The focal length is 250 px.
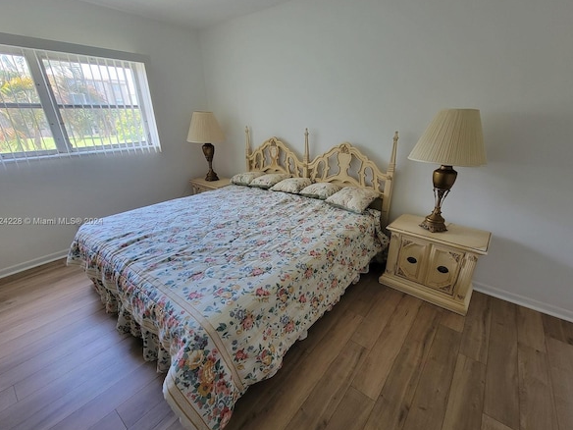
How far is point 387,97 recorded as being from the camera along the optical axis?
2061mm

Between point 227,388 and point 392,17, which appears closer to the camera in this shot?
point 227,388

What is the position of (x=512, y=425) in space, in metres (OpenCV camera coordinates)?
(1.03, 0.96, 1.08)

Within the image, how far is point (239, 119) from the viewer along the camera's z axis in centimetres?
317

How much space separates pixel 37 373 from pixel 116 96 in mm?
2512

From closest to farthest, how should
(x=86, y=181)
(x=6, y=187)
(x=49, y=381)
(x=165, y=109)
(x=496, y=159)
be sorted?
1. (x=49, y=381)
2. (x=496, y=159)
3. (x=6, y=187)
4. (x=86, y=181)
5. (x=165, y=109)

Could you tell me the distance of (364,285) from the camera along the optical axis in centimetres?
207

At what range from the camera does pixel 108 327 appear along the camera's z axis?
168cm

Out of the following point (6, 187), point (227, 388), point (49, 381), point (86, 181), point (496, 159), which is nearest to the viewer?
point (227, 388)

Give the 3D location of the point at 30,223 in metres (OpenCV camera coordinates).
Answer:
(-2.35, 0.08, 2.33)

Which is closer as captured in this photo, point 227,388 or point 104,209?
point 227,388

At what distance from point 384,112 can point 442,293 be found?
1.52m

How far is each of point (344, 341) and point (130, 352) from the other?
4.33ft

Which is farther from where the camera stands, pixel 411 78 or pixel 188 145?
pixel 188 145

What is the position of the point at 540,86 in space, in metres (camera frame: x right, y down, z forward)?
(1.56, -0.78, 1.51)

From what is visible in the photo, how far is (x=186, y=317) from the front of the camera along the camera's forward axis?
1.00 m

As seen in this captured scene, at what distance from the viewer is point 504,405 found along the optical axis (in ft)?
3.80

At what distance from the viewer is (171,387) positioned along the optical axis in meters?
0.90

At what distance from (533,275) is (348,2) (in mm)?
2541

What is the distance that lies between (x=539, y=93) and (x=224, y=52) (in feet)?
9.91

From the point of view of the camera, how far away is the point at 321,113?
2463mm

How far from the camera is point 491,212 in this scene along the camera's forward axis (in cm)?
182

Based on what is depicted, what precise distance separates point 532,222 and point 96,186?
3.87 m
